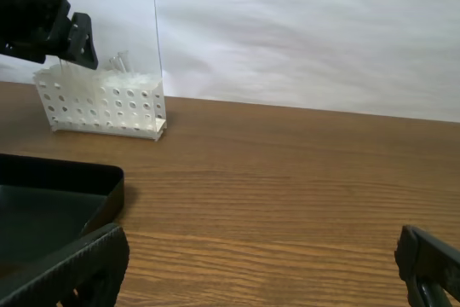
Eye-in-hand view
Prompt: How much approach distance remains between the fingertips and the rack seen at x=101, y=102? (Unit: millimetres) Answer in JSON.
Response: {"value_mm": 342}

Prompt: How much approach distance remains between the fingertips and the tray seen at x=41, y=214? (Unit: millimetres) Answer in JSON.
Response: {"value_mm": 165}

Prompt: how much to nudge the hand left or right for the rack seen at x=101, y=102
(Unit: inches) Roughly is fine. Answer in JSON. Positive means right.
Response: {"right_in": -10}

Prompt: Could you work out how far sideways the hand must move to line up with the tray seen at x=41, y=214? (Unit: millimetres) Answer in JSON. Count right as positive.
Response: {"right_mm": -250}

